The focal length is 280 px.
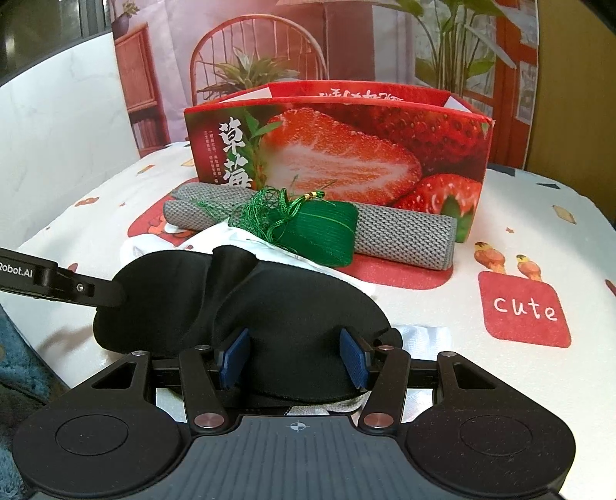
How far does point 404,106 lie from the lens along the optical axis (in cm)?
19.3

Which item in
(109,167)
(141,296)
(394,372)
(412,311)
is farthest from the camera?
(109,167)

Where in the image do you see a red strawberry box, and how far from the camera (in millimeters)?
(347, 154), 241 millimeters

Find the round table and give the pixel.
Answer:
(539, 231)

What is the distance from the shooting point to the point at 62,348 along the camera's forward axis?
189 millimetres

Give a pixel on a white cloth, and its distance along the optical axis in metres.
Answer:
(424,335), 0.164 metres

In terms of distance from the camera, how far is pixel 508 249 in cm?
24.3

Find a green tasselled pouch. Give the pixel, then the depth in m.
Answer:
[320, 233], 0.211 m

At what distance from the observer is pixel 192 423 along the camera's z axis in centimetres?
5.5

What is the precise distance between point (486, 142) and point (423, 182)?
0.072 metres

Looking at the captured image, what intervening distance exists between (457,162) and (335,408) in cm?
21.4

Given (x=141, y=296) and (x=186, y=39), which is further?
(x=186, y=39)

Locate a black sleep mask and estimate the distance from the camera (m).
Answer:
[270,304], 0.157 m

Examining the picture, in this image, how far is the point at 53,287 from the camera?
129 mm

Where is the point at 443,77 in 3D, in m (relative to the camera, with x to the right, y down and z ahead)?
(0.330, -0.425, 0.469)

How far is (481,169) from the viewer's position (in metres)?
0.199

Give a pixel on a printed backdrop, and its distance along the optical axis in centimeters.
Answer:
(270, 46), 55.3 centimeters

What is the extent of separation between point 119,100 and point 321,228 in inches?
47.84

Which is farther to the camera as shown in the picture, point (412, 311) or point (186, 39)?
point (186, 39)

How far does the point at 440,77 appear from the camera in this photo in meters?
0.471

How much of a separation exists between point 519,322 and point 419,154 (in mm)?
164

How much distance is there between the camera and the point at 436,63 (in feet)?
1.483

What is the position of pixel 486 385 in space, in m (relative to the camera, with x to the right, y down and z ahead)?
(0.056, 0.034, 0.064)
